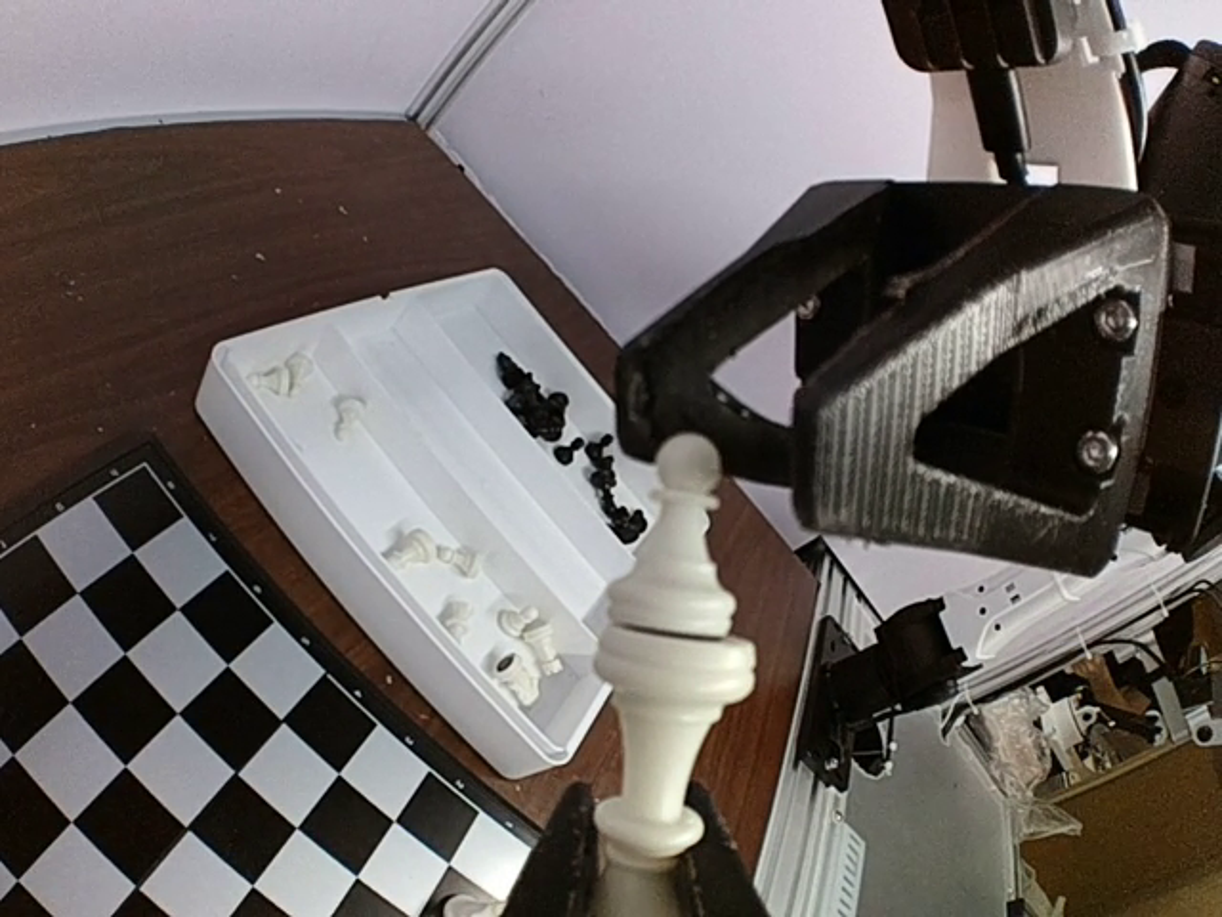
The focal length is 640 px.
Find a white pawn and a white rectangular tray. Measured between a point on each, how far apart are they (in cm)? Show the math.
White pawn: pixel (673, 667), depth ≈ 6.7 cm
White rectangular tray: pixel (440, 459), depth ≈ 35.4 cm
Offset across the image ≈ 11.5 cm
Depth offset = 35.4 - 6.7 = 28.7 cm
Distance = √(offset across the image² + depth offset²) = √(11.5² + 28.7²) = 30.9 cm
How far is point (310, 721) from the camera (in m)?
0.236
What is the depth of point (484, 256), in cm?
57.5
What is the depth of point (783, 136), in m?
0.572
